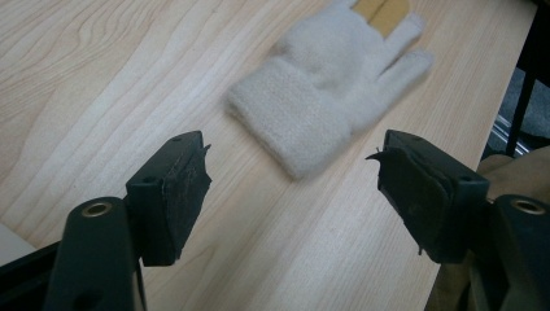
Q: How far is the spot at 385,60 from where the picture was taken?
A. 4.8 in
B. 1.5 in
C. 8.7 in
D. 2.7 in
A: C.
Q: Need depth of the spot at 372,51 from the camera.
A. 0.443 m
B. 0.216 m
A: B.
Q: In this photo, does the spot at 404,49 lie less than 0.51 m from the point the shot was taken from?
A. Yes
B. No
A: A.
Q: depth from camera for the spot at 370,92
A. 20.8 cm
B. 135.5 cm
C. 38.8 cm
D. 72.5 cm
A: A.
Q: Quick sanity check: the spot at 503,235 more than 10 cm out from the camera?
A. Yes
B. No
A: B.
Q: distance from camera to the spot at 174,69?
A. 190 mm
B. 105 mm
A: A.
